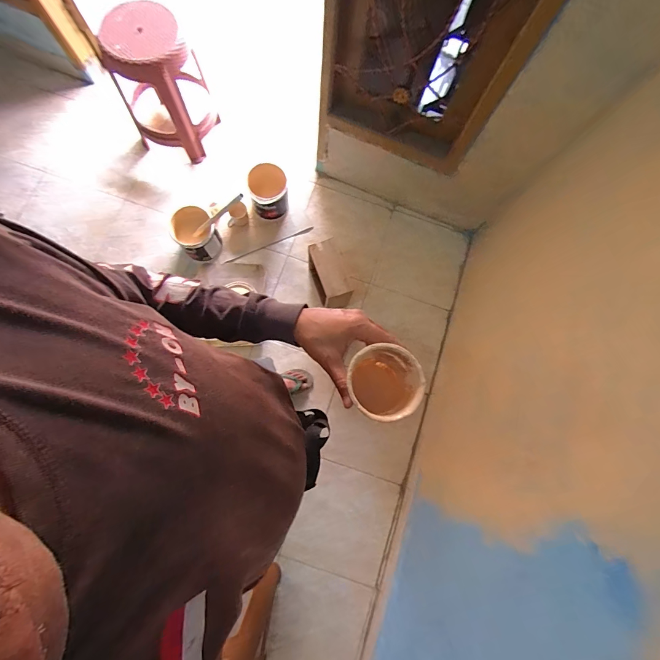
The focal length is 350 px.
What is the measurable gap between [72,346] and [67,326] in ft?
0.053

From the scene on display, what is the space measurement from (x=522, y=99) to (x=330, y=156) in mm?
787

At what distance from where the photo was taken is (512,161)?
1.288 m

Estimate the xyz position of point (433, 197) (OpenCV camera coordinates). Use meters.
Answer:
(0.474, -0.607, 1.588)

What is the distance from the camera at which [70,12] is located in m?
1.494

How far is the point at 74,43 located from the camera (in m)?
1.534

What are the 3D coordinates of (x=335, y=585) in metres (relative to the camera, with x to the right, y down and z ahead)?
(0.023, 1.004, 1.359)

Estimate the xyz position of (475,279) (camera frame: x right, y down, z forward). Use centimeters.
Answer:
(65.2, -22.4, 154.9)

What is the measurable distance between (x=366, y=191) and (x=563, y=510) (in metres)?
1.491

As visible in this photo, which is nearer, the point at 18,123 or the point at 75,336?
the point at 75,336

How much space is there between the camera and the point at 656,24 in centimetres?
80.0

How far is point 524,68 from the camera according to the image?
1.009 meters

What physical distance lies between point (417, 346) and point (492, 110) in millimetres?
895

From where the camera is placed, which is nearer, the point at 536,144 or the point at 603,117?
the point at 603,117

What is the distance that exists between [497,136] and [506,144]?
0.139 feet

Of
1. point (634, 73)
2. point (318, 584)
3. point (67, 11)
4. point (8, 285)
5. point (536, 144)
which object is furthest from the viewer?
point (67, 11)

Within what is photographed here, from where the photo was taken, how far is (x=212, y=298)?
1.500 ft

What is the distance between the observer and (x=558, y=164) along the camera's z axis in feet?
3.933

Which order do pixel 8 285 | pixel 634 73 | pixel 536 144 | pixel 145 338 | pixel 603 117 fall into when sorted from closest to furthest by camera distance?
pixel 8 285 < pixel 145 338 < pixel 634 73 < pixel 603 117 < pixel 536 144

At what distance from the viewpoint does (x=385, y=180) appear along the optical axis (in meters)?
1.637

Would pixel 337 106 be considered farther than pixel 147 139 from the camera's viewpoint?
No

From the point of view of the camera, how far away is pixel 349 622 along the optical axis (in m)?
1.348

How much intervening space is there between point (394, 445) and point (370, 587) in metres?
0.553
